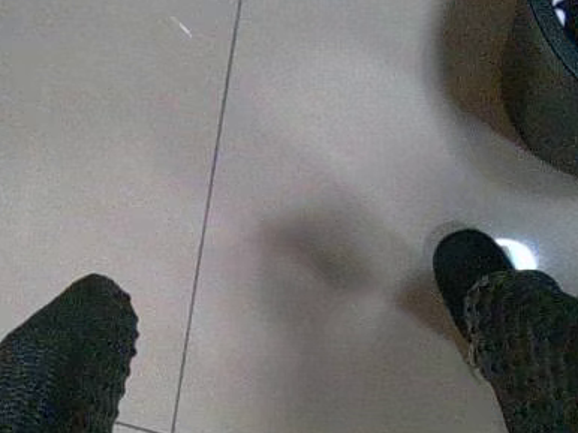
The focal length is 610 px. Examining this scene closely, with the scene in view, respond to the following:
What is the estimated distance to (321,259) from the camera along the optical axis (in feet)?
2.05

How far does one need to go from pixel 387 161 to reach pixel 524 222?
0.14 metres

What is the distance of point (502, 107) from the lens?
59.8 centimetres

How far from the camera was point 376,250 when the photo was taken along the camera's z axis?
618mm

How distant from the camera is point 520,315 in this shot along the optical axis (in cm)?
9.0

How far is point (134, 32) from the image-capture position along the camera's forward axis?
0.67 meters

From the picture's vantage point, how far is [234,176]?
0.64 m

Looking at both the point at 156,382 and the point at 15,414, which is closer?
the point at 15,414

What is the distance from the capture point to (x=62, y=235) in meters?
0.67

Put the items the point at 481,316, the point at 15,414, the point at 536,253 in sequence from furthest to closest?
1. the point at 536,253
2. the point at 481,316
3. the point at 15,414

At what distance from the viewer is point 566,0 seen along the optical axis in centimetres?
56.5

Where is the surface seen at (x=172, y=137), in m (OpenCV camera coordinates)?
(-0.124, -0.084, 0.653)

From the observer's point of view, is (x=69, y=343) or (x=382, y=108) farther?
(x=382, y=108)

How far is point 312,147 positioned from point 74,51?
11.37 inches

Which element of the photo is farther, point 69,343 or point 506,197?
point 506,197

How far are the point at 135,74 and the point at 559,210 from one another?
454mm

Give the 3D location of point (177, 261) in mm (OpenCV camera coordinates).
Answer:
(-119, 49, 648)

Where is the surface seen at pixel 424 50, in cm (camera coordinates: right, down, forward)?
(13.2, -16.2, 61.6)

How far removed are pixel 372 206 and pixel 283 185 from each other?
9.2 cm

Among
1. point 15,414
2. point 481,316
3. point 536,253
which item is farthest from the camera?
point 536,253

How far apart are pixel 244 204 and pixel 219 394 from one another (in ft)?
0.67

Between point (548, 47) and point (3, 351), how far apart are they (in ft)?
1.32

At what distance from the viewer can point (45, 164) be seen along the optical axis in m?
0.68
